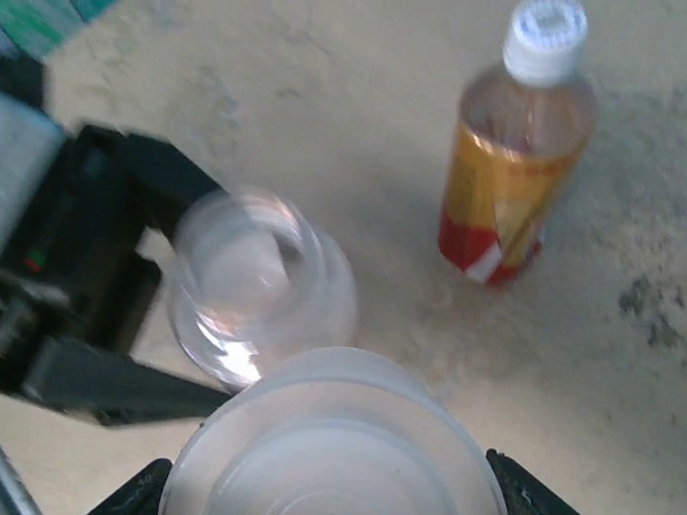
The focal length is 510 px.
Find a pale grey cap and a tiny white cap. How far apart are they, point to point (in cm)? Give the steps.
Pale grey cap: at (331, 501), depth: about 7.7 cm
Tiny white cap: at (545, 31), depth: about 20.3 cm
Difference in the image plane: about 16.6 cm
Depth difference = 20.3 - 7.7 = 12.6 cm
Straight-line distance = sqrt(difference in the image plane^2 + depth difference^2) = sqrt(16.6^2 + 12.6^2) = 20.8 cm
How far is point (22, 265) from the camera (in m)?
0.160
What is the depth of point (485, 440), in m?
0.324
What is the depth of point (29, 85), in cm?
12.5
